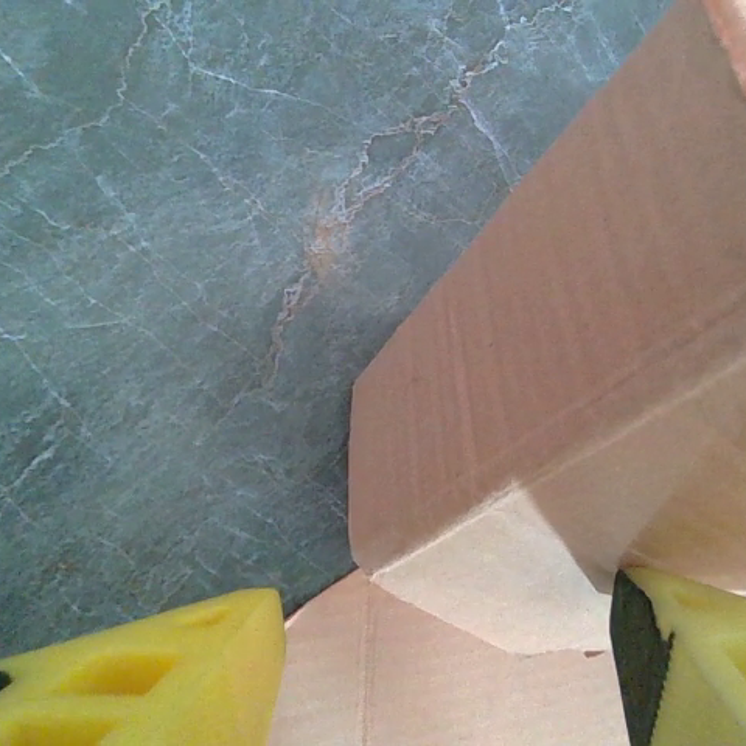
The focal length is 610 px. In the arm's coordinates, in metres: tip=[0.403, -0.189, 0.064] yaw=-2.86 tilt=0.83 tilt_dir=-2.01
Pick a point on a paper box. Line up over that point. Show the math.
Paper box: at (651, 373)
Spot straight below the gripper: (396, 585)
Gap right in the picture ≈ -0.003 m
Gap up in the picture ≈ 0.030 m
Picture right, in the arm's axes = (cos(yaw), sin(yaw)) = (cos(-2.86), sin(-2.86)) = (-0.961, -0.278)
Picture up, in the arm's axes = (-sin(yaw), cos(yaw)) = (0.278, -0.961)
Move = gap right * picture right + gap up * picture up = -0.003 * (-0.961, -0.278) + 0.030 * (0.278, -0.961) = (0.011, -0.028) m
Target = tip + move = (0.403, -0.189) + (0.011, -0.028) = (0.414, -0.217) m
Length of the move = sqrt(0.011^2 + (-0.028)^2) = 0.030 m
Already lined up (within 0.02 m)? 0.030 >= 0.02, so no
